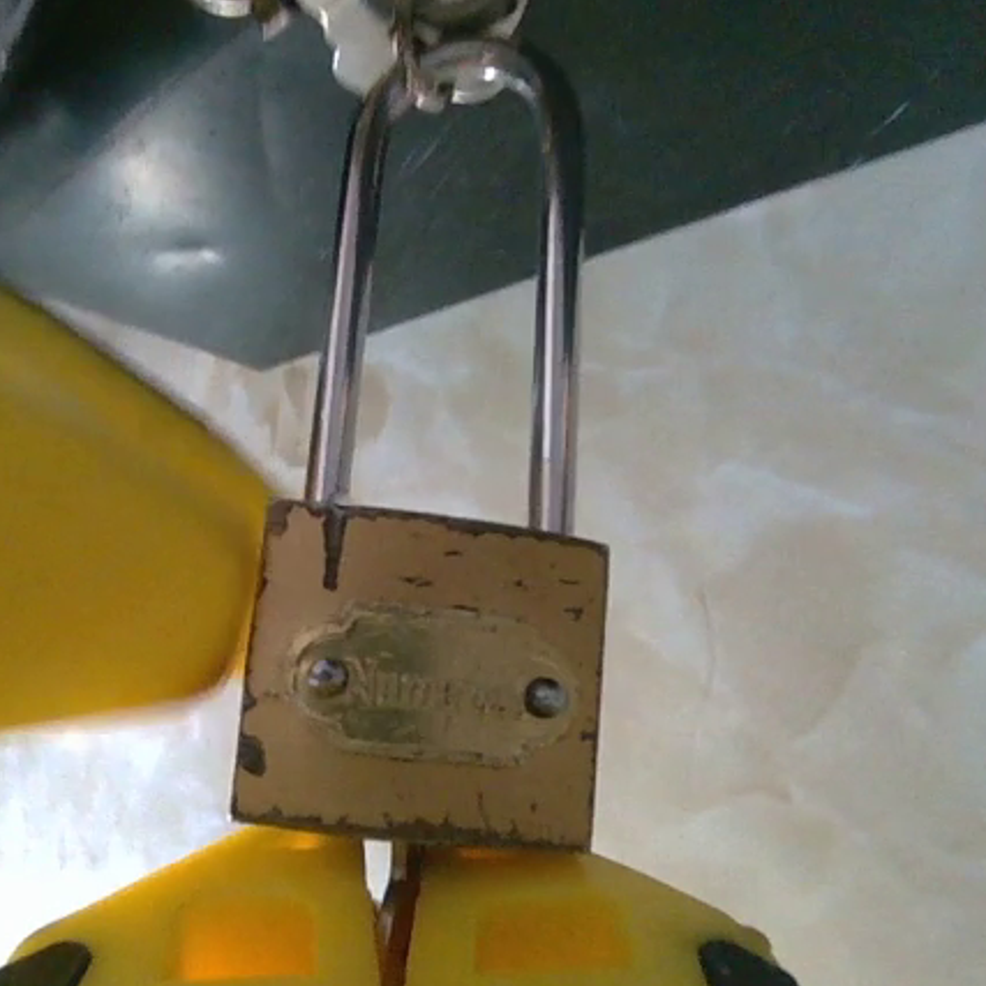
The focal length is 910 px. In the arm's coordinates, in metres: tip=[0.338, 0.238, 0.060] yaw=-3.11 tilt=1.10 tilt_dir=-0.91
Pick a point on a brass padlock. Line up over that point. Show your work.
Brass padlock: at (421, 680)
Spot straight below the gripper: (635, 830)
Error right in the image ~ 0.023 m (as if seen from straight overhead; perspective puts the point's pixel left of the landing spot)
Error up in the image ~ 0.012 m
Image right, in the arm's axes = (cos(yaw), sin(yaw)) = (cos(-3.11), sin(-3.11)) = (-1.000, -0.032)
Image up, in the arm's axes = (-sin(yaw), cos(yaw)) = (0.032, -1.000)
Move = error right * image right + error up * image up = 0.023 * (-1.000, -0.032) + 0.012 * (0.032, -1.000) = (-0.023, -0.013) m
New position = tip + move = (0.338, 0.238) + (-0.023, -0.013) = (0.315, 0.225) m
Distance to move = sqrt((-0.023)**2 + (-0.013)**2) = 0.026 m
Already lined up (within 0.02 m)? 0.026 >= 0.02, so no
